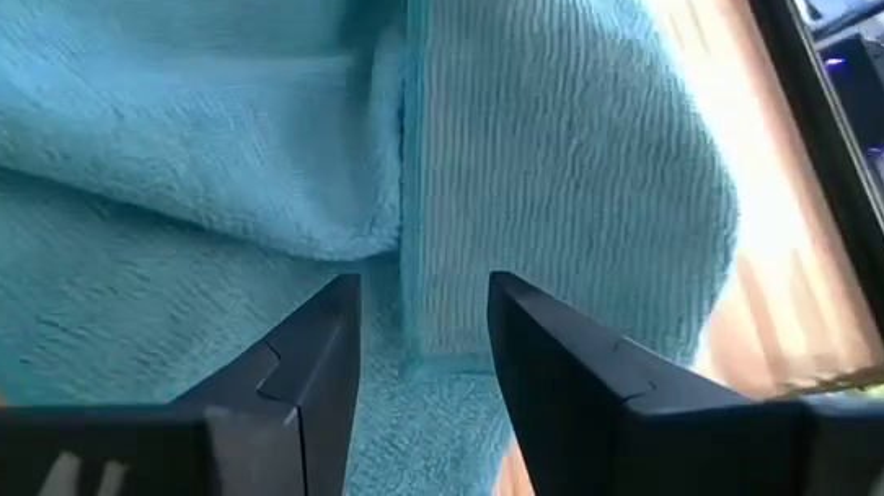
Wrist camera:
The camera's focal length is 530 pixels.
What forward advance puts the fingertips level with the towel at <152, 152>? Answer: approx. 1.2 cm
Looking at this frame, should the TCP go left to align with the towel at <152, 152>? (Y/N) Answer: Y
